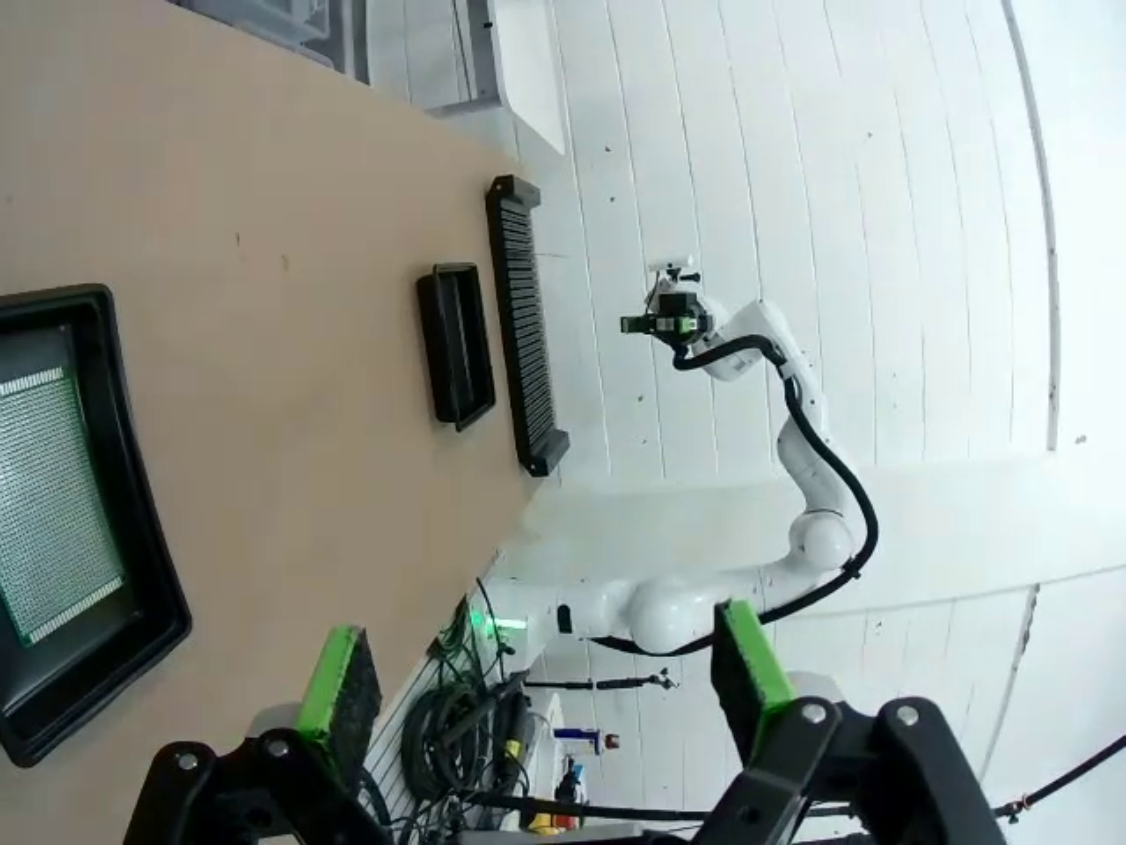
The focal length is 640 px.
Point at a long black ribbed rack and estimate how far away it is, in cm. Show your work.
Pixel: (511, 201)
Opposite edges: (510, 177), (546, 474)
Size in the image = √((546 - 510)² + (474 - 177)²) = 299 px
Real size ≈ 47.7 cm
Distance = focal length × real size / size in the image = 640 × 47.7 / 299 = 102.1 cm
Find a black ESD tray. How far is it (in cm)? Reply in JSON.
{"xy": [60, 678], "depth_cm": 22.0}
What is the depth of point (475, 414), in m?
0.778
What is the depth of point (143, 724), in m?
0.272
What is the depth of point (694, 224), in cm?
195.1
